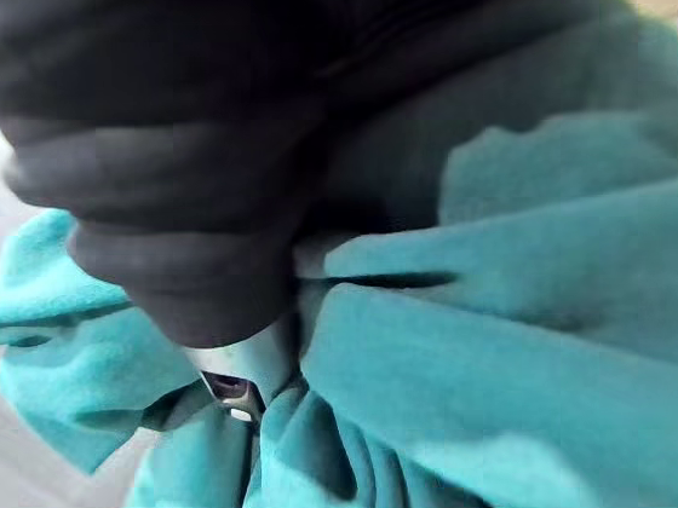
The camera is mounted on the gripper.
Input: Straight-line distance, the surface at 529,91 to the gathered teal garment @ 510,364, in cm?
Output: 4.0cm
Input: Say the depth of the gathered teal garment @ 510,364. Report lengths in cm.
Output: 4.6cm
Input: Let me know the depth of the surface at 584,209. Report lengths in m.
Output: 0.047m
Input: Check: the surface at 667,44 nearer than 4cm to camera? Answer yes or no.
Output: no
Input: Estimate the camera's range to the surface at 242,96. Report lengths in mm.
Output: 43mm
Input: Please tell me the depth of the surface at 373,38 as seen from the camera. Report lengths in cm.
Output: 5.2cm
